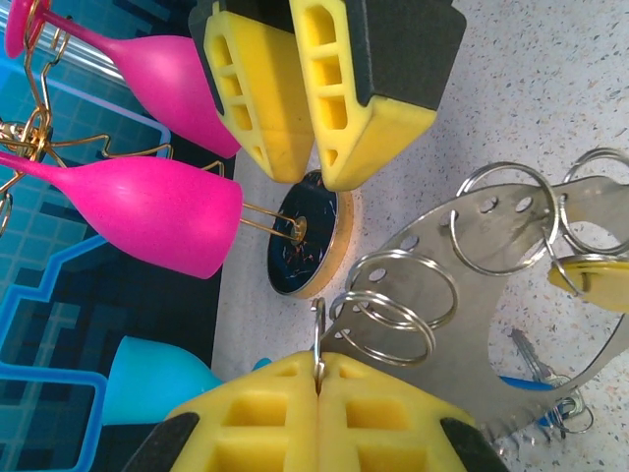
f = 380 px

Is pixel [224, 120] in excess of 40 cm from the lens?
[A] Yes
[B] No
[B] No
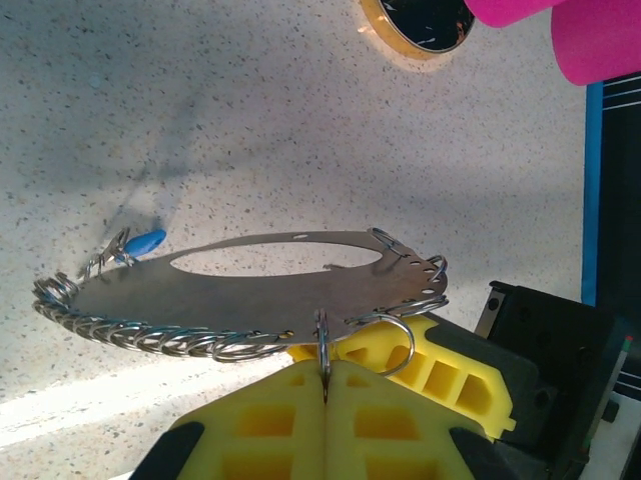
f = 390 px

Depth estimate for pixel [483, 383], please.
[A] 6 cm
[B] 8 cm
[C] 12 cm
[C] 12 cm
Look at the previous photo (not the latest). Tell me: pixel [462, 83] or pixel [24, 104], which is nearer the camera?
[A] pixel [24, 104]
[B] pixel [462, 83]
[B] pixel [462, 83]
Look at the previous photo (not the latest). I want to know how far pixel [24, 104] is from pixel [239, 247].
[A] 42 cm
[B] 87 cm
[A] 42 cm
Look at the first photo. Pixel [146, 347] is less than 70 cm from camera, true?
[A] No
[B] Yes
[B] Yes
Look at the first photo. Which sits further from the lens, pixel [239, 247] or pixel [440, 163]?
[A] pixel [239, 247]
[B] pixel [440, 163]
[A] pixel [239, 247]
